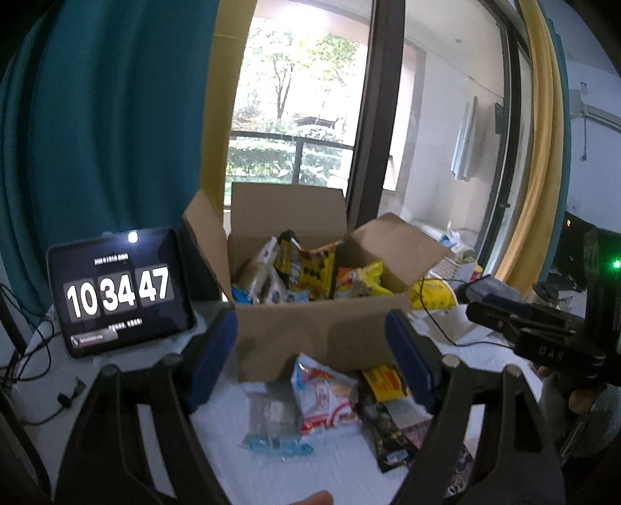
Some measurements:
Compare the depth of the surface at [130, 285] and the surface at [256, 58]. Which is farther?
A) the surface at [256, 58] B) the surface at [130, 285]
A
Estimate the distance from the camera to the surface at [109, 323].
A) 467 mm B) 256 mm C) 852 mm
B
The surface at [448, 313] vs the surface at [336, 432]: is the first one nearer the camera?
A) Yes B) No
B
